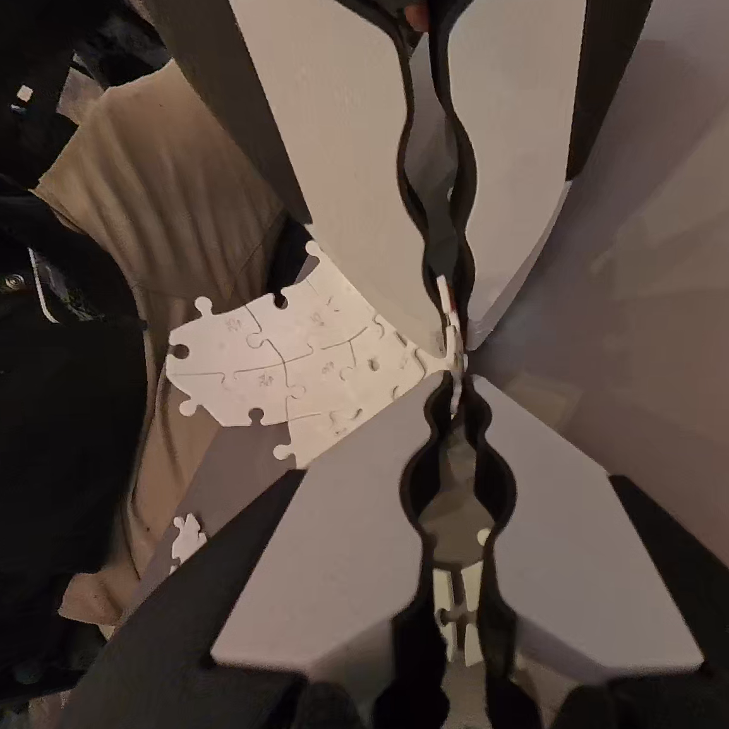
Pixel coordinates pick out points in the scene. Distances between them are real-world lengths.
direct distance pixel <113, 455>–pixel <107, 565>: 77 millimetres
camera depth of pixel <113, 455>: 375 millimetres
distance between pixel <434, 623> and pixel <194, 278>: 444 millimetres
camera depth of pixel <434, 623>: 146 millimetres
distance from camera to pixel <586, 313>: 140 millimetres
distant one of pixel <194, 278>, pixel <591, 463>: Pixel <194, 278>
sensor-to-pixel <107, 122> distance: 564 millimetres
